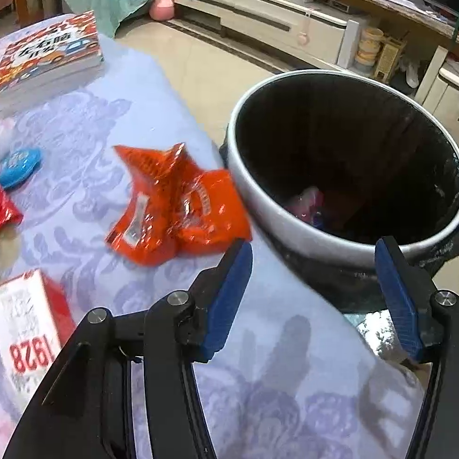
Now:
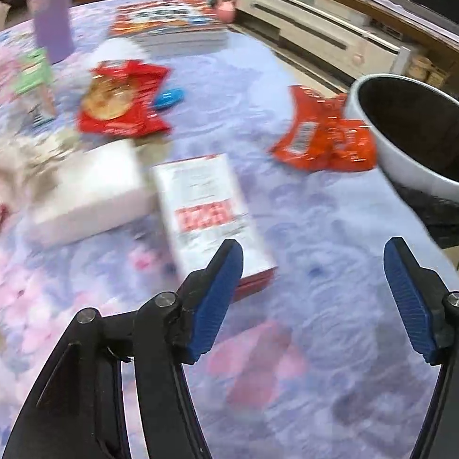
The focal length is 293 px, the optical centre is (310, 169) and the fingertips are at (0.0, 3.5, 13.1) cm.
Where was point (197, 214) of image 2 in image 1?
[25, 352]
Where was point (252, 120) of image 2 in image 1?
[97, 188]
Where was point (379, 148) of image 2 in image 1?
[259, 205]
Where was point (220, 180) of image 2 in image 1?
[37, 308]
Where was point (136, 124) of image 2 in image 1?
out of view
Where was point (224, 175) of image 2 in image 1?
[40, 301]
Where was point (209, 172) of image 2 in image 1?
[29, 297]
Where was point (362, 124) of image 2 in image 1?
[231, 176]
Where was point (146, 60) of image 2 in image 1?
out of view
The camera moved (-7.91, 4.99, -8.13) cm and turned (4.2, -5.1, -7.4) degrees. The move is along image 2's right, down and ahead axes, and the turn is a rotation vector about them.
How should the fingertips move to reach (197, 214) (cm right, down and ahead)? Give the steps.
Same point in image 1: (25, 352)
Lens distortion: too large to triangulate
Depth by eye ≈ 15.0 cm
Right of the camera ≈ -6.2 cm
Down from the camera ≈ 2.4 cm
From the fingertips = (right, down, depth) - fingertips = (-6.2, 2.4, 15.0) - (0.0, 3.5, 13.1) = (-6.2, -1.1, 1.9) cm
Would the fingertips close on that exact spot? no
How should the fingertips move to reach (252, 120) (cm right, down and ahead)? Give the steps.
Same point in image 1: (97, 188)
Lens distortion: too large to triangulate
Depth by eye ≈ 25.5 cm
Right of the camera ≈ -5.2 cm
Down from the camera ≈ -4.4 cm
From the fingertips = (right, down, depth) - fingertips = (-5.2, -4.4, 25.5) - (0.0, 3.5, 13.1) = (-5.2, -7.9, 12.4) cm
Would the fingertips close on that exact spot? no
